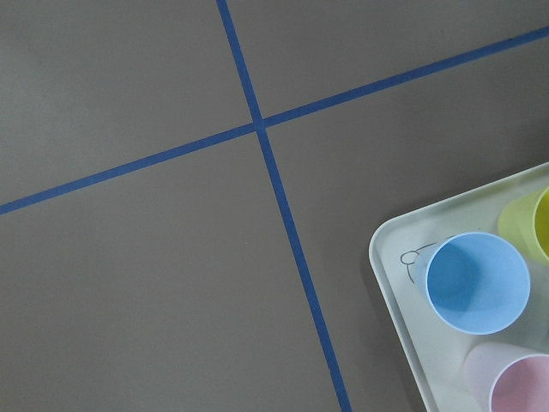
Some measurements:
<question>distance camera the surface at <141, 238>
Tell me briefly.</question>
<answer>0.415 metres, roughly.</answer>
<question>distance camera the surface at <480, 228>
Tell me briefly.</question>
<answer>0.384 metres, roughly.</answer>
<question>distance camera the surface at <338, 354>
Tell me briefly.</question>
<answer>0.388 metres, roughly.</answer>
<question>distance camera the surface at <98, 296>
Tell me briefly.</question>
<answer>0.414 metres, roughly.</answer>
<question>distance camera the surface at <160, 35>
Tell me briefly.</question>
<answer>0.428 metres, roughly.</answer>
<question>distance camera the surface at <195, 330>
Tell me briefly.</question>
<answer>0.403 metres, roughly.</answer>
